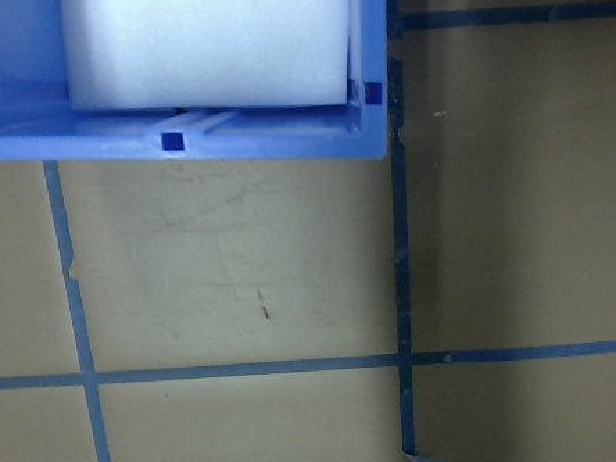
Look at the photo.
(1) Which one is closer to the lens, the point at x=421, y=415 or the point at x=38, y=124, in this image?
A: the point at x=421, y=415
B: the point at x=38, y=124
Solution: B
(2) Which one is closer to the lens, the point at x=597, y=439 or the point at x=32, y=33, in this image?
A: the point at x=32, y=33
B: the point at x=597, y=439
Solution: A
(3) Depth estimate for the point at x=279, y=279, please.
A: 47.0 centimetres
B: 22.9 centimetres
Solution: A
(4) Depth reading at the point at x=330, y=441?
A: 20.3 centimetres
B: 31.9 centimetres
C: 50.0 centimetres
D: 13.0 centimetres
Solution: C
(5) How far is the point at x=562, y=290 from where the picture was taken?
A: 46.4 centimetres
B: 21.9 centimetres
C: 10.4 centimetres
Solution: A
